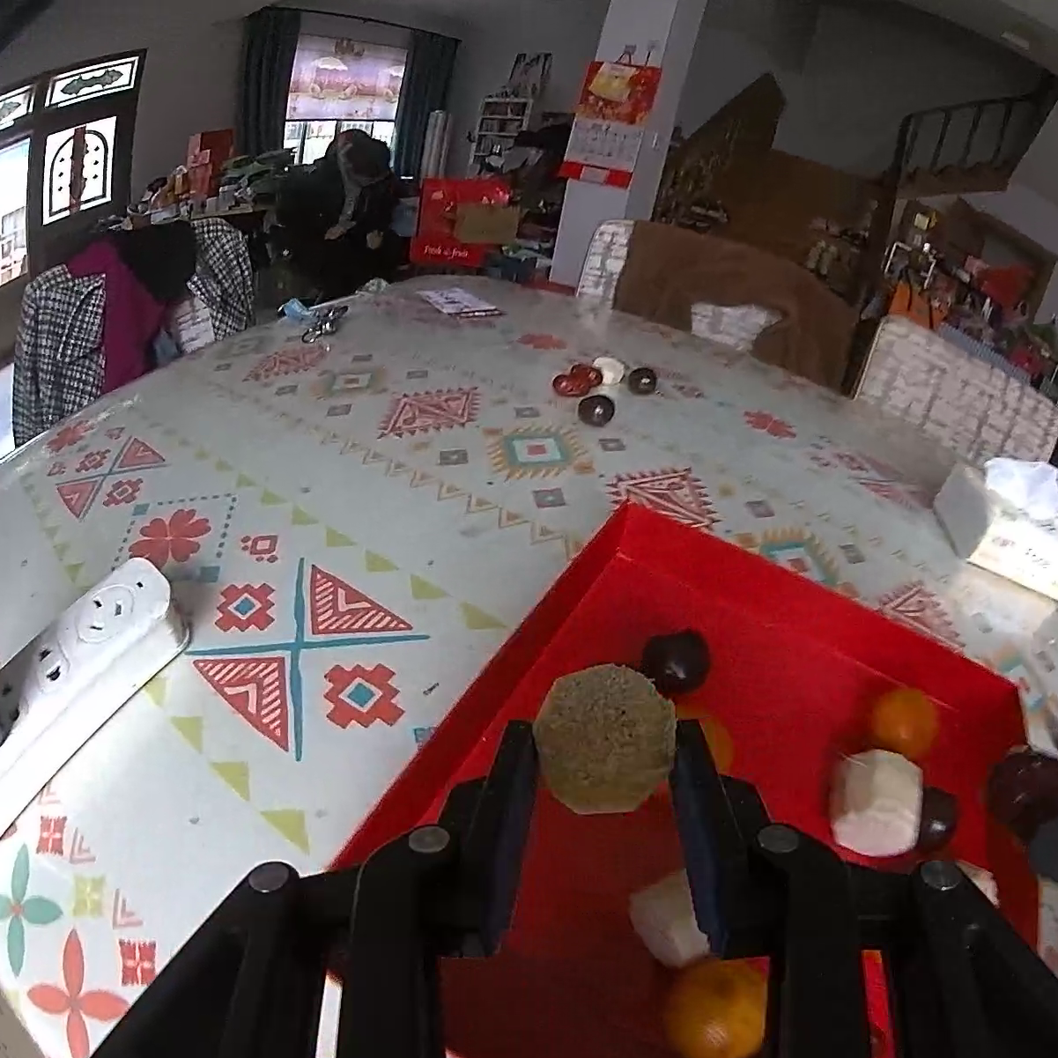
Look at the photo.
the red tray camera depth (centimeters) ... 25
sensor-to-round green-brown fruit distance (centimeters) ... 11
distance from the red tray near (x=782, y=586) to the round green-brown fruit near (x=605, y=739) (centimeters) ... 17
